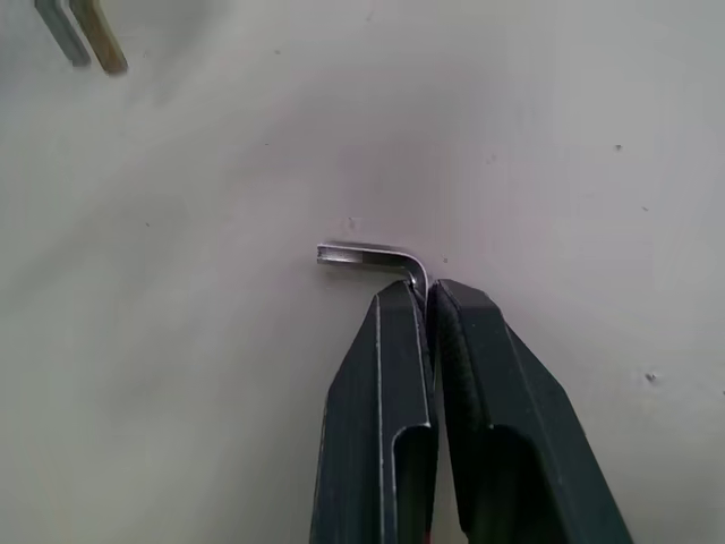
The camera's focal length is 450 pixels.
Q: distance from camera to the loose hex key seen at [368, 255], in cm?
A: 10.4 cm
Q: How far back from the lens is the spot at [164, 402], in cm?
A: 9.8 cm
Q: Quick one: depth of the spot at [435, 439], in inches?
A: 2.4 in
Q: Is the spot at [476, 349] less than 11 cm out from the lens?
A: Yes
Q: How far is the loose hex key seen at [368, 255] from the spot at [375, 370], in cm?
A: 4.1 cm
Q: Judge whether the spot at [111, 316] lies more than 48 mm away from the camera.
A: Yes
